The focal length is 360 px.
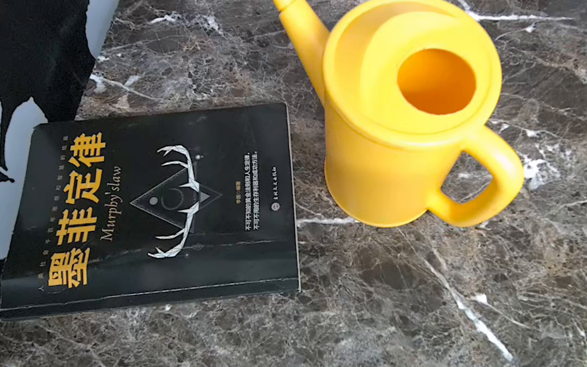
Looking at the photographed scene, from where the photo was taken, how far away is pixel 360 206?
0.859 ft

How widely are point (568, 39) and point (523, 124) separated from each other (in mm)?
108

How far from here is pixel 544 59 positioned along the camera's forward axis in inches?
12.87

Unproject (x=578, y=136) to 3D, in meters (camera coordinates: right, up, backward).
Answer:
(0.244, 0.037, -0.291)

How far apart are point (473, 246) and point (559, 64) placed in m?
0.194

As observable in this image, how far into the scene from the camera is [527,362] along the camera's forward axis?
227mm

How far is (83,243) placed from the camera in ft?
0.919

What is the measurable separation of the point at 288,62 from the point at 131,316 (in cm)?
24.1

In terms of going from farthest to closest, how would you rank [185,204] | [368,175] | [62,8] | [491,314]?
[62,8], [185,204], [491,314], [368,175]

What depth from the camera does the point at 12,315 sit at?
0.266 m

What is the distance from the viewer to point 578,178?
0.276 metres

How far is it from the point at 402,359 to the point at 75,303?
22.9 centimetres

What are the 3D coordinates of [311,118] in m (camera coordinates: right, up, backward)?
(0.017, 0.053, -0.326)

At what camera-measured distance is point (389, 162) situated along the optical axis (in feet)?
0.646

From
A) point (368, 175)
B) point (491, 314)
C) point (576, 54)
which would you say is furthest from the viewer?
point (576, 54)

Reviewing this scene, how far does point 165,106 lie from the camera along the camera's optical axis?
0.346 meters

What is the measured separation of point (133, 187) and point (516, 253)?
29.7cm

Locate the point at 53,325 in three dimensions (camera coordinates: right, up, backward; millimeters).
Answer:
(-171, -97, -274)

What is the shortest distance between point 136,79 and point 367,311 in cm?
28.4

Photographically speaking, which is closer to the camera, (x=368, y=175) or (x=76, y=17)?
(x=368, y=175)

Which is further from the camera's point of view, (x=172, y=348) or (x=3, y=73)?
(x=3, y=73)

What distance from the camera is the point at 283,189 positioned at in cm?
28.4

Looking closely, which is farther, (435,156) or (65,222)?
(65,222)
